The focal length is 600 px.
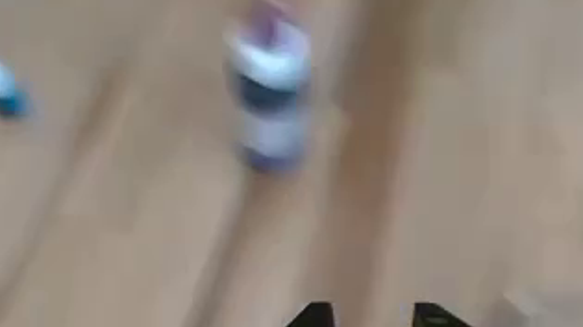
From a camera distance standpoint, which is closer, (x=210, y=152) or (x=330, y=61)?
(x=210, y=152)

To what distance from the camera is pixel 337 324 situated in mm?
306

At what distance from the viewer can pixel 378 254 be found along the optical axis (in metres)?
0.325

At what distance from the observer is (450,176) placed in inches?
13.70

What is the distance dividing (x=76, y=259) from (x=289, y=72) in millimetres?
151

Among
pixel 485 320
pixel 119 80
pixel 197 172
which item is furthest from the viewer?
pixel 119 80

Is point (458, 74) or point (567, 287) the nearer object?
point (567, 287)

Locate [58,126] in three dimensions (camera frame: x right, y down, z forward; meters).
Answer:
(-0.133, -0.020, 0.354)

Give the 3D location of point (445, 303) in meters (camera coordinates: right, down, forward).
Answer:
(0.082, 0.075, 0.313)

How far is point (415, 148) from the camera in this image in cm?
35.6

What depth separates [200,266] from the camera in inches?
12.52

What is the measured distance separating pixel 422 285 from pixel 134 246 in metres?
0.156

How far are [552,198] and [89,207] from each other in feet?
0.863

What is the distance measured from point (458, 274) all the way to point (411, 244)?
30mm

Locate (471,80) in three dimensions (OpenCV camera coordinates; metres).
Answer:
(0.113, -0.052, 0.380)

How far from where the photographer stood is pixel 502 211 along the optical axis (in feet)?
1.113

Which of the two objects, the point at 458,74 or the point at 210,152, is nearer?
the point at 210,152

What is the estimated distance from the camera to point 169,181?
340mm

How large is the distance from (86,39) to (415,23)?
20.8 centimetres

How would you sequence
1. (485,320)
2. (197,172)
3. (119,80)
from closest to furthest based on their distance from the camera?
(485,320), (197,172), (119,80)

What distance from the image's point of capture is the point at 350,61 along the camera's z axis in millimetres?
382

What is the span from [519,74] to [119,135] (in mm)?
249

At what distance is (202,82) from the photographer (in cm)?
37.1
